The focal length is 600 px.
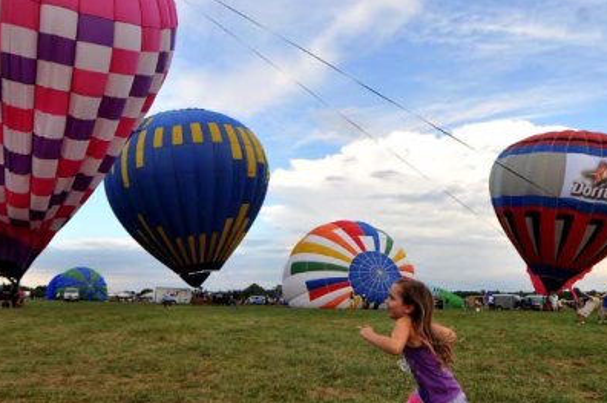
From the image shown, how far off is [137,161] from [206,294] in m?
21.6

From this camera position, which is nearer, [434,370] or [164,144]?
[434,370]

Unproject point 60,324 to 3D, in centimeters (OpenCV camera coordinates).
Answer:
(-617, 312, 1503)

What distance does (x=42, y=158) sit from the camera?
14545mm

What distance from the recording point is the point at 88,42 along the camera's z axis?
46.7 ft

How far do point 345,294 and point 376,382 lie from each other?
67.7ft

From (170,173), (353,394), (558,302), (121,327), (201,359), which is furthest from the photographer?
(558,302)

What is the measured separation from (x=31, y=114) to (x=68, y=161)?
5.01ft

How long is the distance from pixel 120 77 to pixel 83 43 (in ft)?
4.03

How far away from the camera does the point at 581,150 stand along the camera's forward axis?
24.3m

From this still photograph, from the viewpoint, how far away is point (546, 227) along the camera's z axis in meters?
24.6

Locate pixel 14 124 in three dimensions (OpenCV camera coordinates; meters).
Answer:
(-6.80, -1.79, 14.07)

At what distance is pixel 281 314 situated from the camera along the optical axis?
68.9 ft

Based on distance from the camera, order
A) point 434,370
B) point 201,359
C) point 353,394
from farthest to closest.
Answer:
1. point 201,359
2. point 353,394
3. point 434,370

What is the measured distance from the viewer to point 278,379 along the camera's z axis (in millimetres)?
6973

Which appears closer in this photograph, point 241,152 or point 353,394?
point 353,394

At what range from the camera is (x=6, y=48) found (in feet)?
44.3

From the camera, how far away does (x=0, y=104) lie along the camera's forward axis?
14.0 meters

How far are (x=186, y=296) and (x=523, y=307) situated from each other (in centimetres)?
3261

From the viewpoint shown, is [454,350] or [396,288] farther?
[454,350]

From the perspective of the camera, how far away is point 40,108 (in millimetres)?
14156

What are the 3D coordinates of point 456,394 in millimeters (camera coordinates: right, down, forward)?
(904, 1145, 3494)

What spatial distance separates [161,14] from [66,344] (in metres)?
9.15
